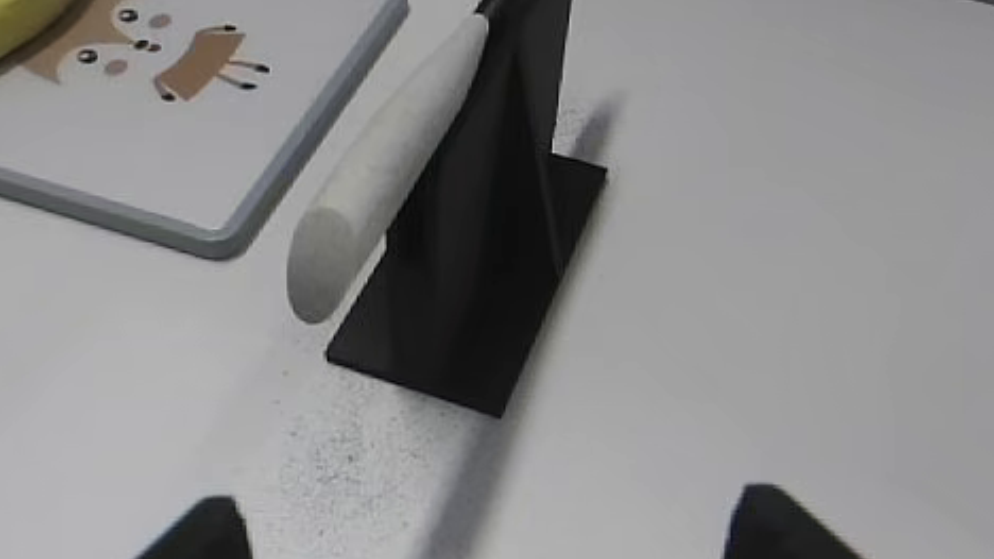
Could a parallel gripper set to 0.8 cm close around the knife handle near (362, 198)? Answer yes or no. no
